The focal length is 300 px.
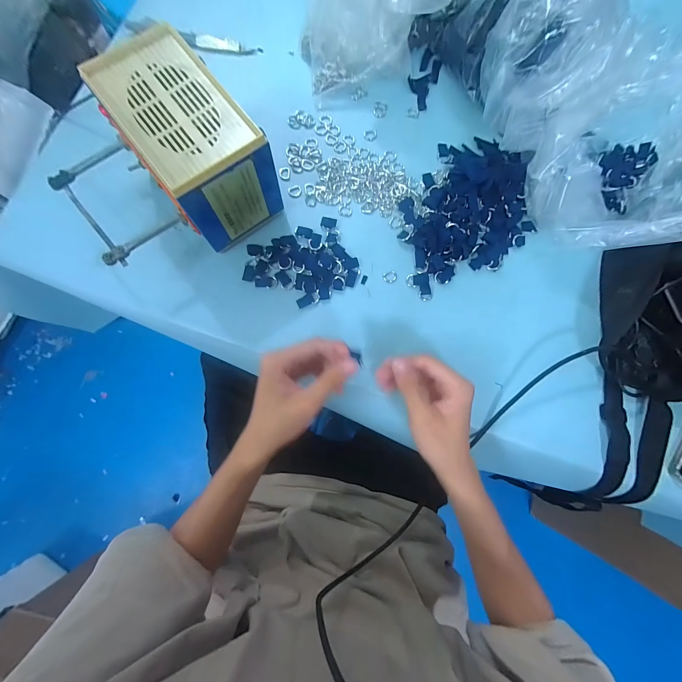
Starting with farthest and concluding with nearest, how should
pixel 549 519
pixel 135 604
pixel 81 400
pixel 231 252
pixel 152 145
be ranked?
pixel 81 400
pixel 549 519
pixel 231 252
pixel 152 145
pixel 135 604

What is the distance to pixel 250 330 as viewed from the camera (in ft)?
1.272

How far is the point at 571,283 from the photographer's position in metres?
0.412

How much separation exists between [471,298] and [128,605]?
48.9 cm

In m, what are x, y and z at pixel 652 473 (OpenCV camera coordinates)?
(0.374, 0.159, 0.361)

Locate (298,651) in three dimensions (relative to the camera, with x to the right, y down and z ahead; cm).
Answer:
(-3.9, 28.7, 27.7)

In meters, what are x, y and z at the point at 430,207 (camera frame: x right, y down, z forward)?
(0.124, -0.186, 0.419)

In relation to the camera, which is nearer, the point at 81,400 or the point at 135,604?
the point at 135,604

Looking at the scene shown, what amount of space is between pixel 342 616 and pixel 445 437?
26.7 cm

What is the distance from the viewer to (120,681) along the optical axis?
203 millimetres

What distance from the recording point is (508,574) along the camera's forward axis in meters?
0.319

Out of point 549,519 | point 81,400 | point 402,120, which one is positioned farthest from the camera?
point 81,400

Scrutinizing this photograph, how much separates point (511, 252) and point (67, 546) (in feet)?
4.933

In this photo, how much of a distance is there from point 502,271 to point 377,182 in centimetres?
21.6

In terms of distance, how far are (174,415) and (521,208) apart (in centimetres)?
126.2

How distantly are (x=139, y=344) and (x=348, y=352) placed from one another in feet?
3.622

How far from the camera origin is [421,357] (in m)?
0.311

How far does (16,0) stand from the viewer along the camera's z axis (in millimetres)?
909

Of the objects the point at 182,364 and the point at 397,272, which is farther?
the point at 182,364

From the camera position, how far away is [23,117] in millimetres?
884

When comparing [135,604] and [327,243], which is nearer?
[135,604]

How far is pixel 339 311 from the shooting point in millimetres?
395

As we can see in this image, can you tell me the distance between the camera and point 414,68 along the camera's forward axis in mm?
469
